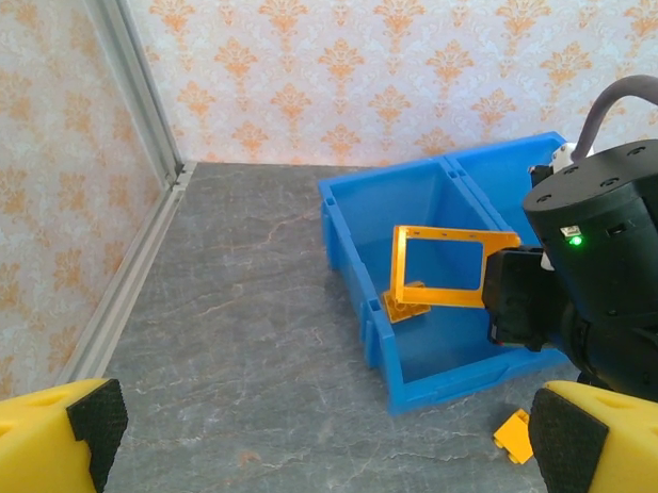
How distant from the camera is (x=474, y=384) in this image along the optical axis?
15.18 inches

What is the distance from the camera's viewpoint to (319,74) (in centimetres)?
57.1

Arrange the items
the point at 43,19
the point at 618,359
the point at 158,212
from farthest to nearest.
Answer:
1. the point at 158,212
2. the point at 43,19
3. the point at 618,359

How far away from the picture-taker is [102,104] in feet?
1.770

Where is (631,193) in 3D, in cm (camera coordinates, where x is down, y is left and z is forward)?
(-1.9, -11.0, 15.3)

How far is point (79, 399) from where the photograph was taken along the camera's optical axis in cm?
7.7

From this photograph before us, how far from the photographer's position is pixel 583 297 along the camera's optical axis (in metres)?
0.182

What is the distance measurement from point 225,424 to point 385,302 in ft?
0.666

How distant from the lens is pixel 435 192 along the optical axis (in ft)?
1.663

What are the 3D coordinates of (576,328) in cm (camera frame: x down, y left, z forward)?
(4.4, -13.3, 22.6)

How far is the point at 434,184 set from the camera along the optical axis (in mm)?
501

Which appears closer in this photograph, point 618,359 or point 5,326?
point 618,359

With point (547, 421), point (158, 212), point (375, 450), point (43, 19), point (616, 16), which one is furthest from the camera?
point (158, 212)

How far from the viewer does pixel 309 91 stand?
1.939ft

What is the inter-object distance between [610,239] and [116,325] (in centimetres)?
48.9

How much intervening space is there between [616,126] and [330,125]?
402 mm

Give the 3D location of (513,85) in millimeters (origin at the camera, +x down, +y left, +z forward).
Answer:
(-214, -245, 557)

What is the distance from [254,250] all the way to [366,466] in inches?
11.46

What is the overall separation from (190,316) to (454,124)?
1.465ft

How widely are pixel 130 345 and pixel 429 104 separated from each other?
1.618 ft

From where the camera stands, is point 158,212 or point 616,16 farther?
point 158,212

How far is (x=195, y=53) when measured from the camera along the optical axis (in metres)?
0.567

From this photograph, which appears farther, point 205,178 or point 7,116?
point 205,178
